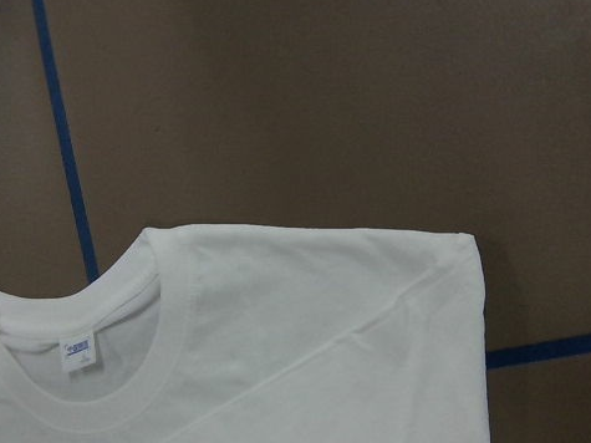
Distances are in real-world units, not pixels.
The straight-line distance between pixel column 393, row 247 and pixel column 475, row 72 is 10.9 centimeters.
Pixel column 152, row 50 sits 39.5 centimeters from the camera.
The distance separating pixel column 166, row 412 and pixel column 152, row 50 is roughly 24.1 centimeters.
